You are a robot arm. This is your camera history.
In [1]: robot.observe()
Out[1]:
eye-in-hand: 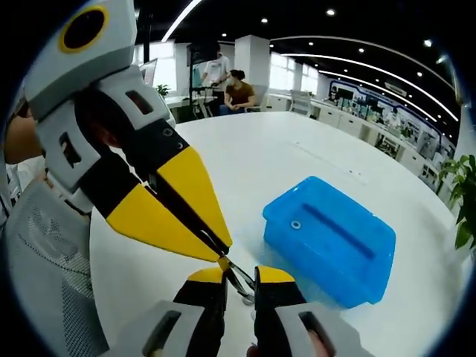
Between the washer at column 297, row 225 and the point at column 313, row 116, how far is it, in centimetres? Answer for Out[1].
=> approx. 281.7 cm
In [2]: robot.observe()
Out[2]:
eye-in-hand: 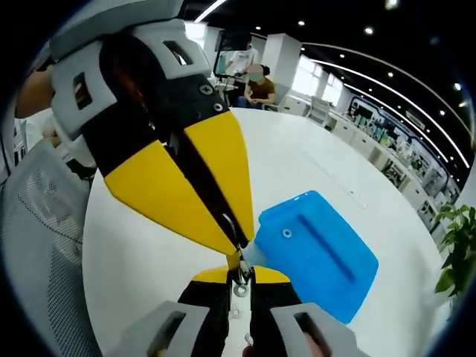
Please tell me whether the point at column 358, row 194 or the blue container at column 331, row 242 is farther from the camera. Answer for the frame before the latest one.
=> the point at column 358, row 194
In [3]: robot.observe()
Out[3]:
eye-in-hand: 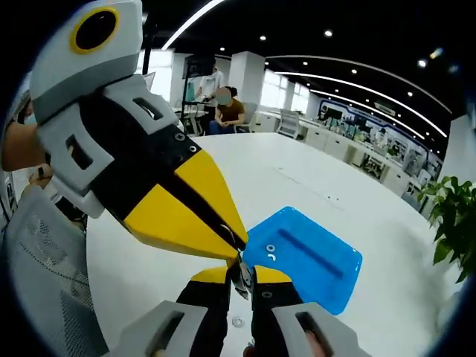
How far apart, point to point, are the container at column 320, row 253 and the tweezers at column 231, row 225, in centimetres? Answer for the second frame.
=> approx. 21.6 cm
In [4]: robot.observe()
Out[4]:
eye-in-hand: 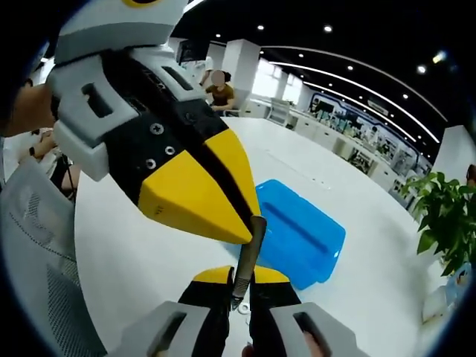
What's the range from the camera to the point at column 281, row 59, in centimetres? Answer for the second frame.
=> approx. 274.7 cm
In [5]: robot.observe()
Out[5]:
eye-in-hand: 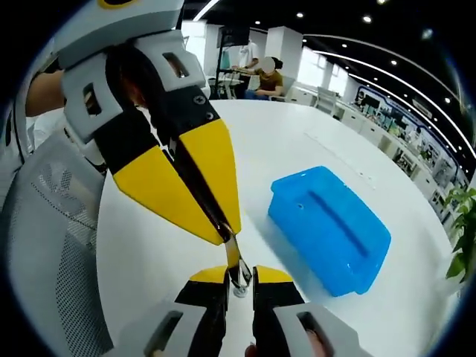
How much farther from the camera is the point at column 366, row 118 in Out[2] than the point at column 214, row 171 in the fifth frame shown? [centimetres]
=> 302.0 cm
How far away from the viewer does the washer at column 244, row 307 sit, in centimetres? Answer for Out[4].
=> approx. 14.7 cm
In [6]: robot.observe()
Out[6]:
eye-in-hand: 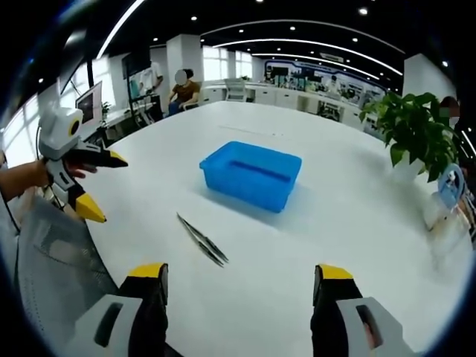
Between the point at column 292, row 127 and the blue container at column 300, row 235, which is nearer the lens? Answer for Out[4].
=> the blue container at column 300, row 235
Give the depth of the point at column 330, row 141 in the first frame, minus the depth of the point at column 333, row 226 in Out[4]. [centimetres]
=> 32.0 cm
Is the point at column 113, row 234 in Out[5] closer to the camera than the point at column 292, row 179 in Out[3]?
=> yes
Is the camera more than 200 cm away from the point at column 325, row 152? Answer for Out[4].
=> no
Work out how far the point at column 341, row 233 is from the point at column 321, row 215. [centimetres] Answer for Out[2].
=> approx. 4.4 cm
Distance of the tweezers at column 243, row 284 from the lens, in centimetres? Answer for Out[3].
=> approx. 8.5 cm
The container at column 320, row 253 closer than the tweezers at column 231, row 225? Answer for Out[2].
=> no
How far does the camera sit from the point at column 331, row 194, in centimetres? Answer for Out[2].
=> approx. 33.2 cm
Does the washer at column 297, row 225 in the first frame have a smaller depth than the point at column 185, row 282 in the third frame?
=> no
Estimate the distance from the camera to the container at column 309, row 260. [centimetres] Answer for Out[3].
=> approx. 23.0 cm
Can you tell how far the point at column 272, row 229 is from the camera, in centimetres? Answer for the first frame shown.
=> approx. 17.1 cm
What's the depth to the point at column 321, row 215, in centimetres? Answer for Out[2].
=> approx. 22.5 cm
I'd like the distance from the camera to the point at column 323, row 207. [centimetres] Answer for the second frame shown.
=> approx. 22.2 cm
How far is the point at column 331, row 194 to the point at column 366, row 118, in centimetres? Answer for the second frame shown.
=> approx. 479.6 cm
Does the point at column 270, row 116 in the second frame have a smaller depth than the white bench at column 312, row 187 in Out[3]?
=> no
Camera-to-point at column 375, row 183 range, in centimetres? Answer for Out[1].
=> approx. 32.4 cm
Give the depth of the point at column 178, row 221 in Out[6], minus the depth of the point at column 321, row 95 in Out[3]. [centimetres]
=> -468.8 cm
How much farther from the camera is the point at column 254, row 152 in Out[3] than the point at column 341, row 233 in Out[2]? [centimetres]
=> 45.8 cm
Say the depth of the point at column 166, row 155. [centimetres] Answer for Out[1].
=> approx. 6.3 cm
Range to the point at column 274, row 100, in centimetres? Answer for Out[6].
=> approx. 233.8 cm
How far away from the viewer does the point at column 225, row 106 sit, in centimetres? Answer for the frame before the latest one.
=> approx. 59.6 cm
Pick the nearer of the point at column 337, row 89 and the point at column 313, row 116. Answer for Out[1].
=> the point at column 313, row 116
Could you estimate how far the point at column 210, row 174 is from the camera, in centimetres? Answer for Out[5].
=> approx. 6.1 cm
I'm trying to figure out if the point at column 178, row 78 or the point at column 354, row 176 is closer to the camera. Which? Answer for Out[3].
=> the point at column 354, row 176
